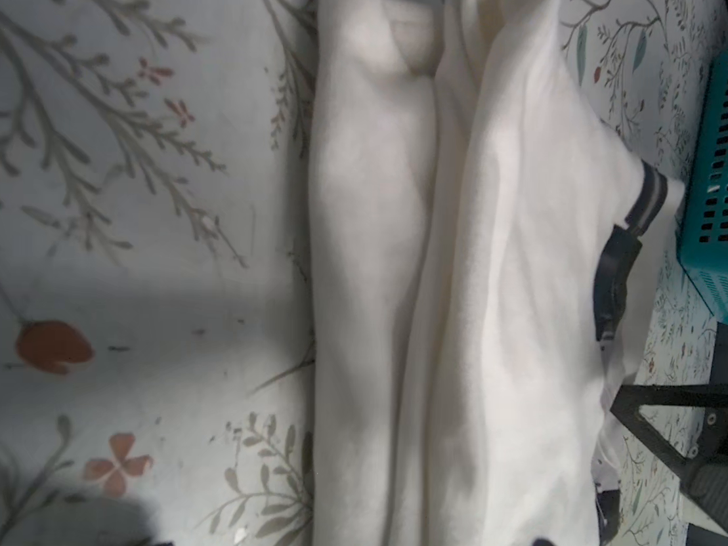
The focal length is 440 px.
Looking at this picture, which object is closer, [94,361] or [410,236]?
[94,361]

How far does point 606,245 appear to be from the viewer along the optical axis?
20.3 centimetres

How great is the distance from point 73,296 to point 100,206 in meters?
0.017

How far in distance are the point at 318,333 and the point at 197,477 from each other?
0.143ft

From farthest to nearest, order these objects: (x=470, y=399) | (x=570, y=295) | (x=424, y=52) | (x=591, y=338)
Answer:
(x=591, y=338) → (x=570, y=295) → (x=424, y=52) → (x=470, y=399)

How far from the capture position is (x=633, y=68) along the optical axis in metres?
0.292

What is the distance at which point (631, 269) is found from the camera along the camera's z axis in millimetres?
229

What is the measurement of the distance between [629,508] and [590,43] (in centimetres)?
35.6

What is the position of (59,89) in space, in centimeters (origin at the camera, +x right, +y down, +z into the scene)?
(-5.3, -3.0, 7.8)

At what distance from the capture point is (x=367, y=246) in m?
0.112

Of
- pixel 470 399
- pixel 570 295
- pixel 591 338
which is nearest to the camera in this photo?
pixel 470 399

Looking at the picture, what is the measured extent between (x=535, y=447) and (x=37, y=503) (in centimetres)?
15.0

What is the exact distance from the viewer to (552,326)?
0.539ft

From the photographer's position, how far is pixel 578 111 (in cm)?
16.8

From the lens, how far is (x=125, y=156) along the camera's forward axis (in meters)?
0.086

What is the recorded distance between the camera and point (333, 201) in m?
0.109

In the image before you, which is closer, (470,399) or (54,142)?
(54,142)

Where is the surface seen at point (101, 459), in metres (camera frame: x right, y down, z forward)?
(-0.053, 0.035, 0.084)

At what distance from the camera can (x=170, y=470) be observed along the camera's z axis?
3.69 inches

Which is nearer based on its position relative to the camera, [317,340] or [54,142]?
[54,142]

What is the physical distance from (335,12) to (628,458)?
1.297ft

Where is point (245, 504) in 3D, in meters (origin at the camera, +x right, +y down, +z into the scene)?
(-0.030, 0.056, 0.108)

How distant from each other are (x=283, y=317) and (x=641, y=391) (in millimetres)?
230
